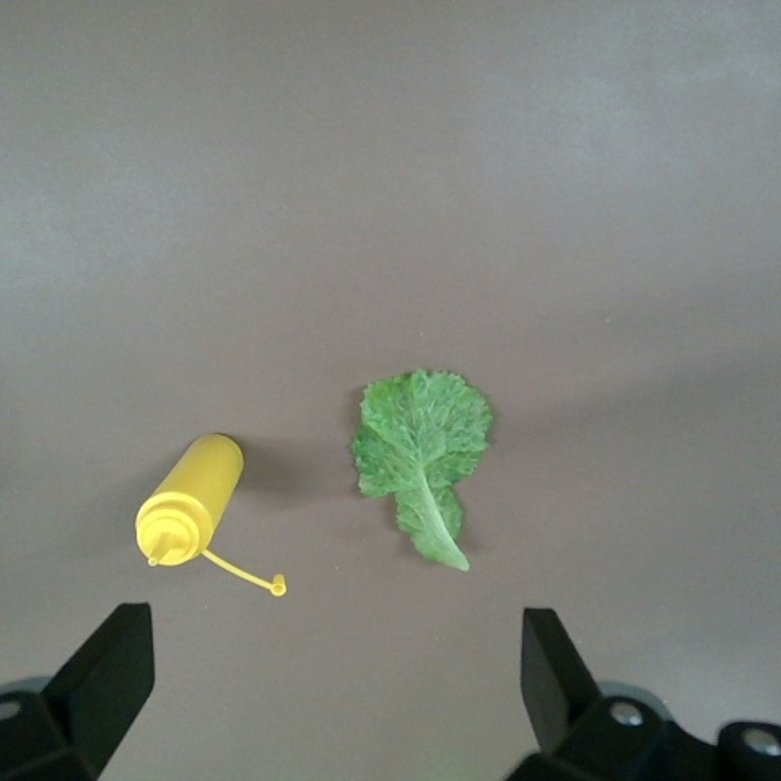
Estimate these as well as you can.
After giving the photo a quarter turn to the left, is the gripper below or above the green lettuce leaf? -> Below
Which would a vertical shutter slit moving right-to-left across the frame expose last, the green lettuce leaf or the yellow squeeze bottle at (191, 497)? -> The yellow squeeze bottle
